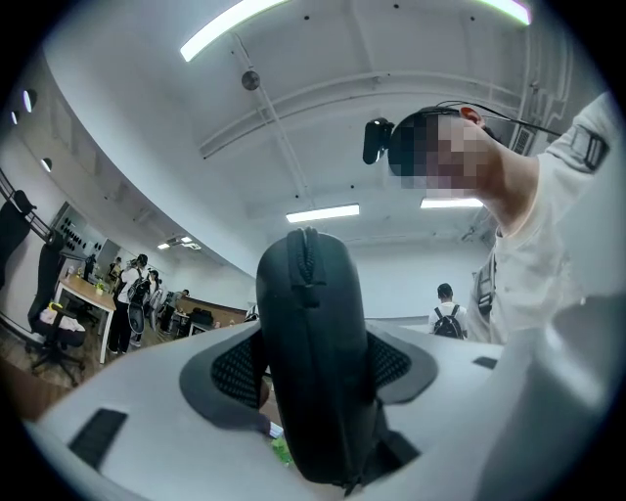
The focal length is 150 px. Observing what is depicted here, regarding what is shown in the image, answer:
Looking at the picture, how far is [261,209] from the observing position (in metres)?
3.180

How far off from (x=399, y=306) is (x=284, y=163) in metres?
3.412

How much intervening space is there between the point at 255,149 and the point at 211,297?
4348 millimetres

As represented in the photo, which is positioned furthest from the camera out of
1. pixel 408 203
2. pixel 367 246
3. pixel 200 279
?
pixel 200 279

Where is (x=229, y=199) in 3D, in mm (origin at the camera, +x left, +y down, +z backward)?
(1652, -1009, -2679)

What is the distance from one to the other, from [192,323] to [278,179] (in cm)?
423.1

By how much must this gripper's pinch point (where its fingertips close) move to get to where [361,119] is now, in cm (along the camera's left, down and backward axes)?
(-66.2, -177.8, -142.8)

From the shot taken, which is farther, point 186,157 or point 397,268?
point 397,268

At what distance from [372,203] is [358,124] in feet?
4.636

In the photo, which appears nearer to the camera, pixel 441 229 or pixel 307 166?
pixel 307 166

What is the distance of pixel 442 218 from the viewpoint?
2541 mm

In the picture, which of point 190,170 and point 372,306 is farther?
point 372,306

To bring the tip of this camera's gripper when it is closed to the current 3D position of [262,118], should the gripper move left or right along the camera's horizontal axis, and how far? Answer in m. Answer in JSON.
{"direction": "left", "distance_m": 0.672}

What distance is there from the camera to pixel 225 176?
2.490 m

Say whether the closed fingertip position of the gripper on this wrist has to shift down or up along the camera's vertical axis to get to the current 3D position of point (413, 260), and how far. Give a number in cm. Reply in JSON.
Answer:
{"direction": "down", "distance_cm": 21.0}

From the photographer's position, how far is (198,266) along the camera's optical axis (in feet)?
15.645

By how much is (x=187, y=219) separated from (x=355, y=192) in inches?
112.21

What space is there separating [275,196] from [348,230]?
1.765 meters

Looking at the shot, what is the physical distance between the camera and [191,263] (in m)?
4.959

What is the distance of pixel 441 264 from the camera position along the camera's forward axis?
8.637 ft

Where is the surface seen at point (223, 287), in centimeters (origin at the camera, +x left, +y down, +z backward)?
(270.0, 118.2, -408.5)

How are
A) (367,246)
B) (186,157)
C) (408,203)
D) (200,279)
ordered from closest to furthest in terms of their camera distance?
(186,157) < (408,203) < (367,246) < (200,279)

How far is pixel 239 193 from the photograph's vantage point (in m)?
2.847

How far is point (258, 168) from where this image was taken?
2343mm

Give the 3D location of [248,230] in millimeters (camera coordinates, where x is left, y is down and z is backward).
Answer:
(1420, -423, -3206)

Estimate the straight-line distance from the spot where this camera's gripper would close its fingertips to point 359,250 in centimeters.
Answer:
345.4

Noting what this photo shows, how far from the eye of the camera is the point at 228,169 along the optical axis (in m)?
2.369
